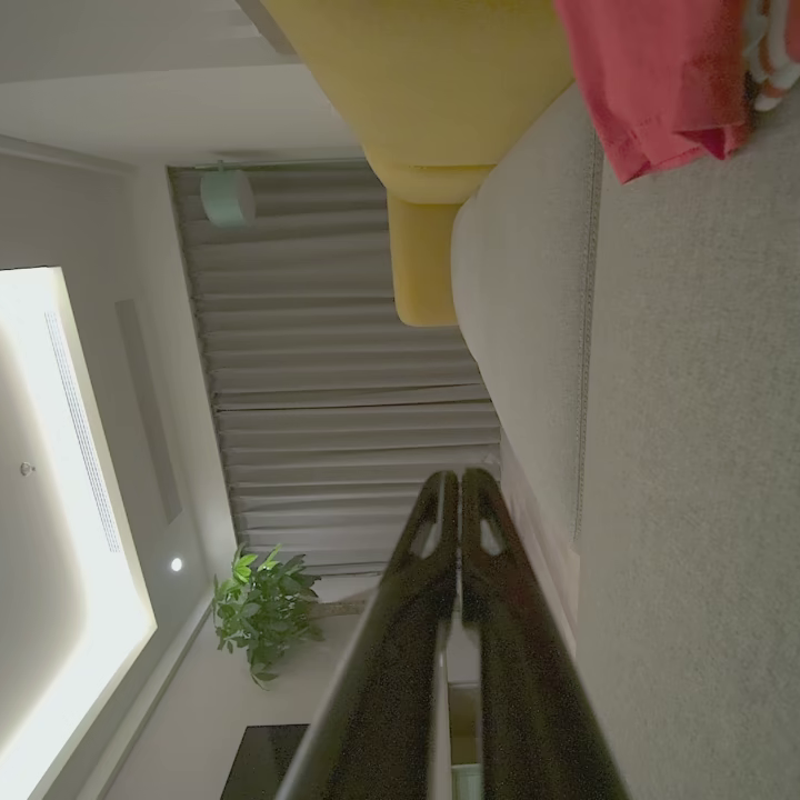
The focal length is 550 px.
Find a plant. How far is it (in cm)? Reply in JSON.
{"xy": [268, 598], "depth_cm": 340.7}
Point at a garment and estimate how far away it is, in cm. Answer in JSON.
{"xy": [653, 68], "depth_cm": 18.8}
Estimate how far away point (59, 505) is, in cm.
291.5
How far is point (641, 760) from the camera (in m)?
0.303
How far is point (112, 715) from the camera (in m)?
3.028
